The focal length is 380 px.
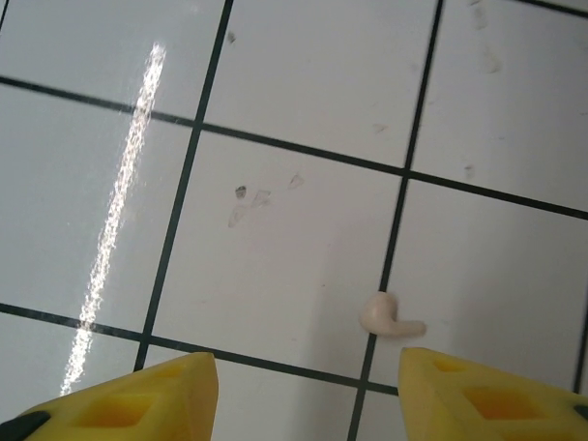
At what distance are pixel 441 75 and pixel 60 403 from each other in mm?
193

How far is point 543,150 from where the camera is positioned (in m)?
0.184

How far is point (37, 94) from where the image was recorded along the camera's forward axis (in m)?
0.177

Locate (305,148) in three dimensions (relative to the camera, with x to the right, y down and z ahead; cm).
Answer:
(0.5, -3.4, 17.9)

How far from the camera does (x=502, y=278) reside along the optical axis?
0.178m

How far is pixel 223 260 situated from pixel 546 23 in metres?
0.196

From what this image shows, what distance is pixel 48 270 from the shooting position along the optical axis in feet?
0.559

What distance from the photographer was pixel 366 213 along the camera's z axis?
0.178m

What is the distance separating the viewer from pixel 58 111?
176mm

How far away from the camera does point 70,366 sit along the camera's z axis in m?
0.167

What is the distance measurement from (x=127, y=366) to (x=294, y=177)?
113mm

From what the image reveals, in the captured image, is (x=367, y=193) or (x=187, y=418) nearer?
(x=187, y=418)

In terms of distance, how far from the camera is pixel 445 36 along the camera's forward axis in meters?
0.186

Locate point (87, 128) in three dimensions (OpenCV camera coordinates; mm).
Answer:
(-95, -42, 176)

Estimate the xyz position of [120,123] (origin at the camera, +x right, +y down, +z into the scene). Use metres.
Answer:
(-0.080, -0.045, 0.177)

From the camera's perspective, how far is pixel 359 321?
0.570 ft

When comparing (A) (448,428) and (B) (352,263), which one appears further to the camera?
(B) (352,263)

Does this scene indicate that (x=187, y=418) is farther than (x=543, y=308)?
No

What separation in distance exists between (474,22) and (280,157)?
0.384ft

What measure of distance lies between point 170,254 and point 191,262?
0.010 metres

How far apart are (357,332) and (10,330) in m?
0.155
